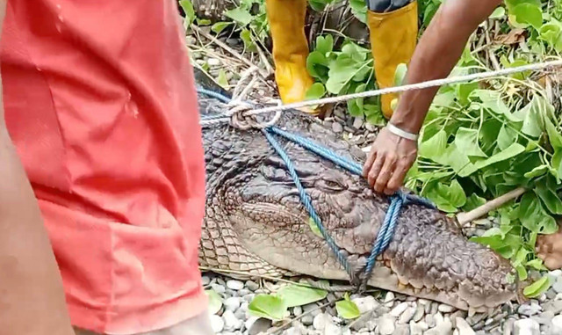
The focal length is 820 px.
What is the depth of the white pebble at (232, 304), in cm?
175.4
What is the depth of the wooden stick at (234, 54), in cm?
266.2
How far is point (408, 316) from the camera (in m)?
1.68
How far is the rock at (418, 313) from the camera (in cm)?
168.8
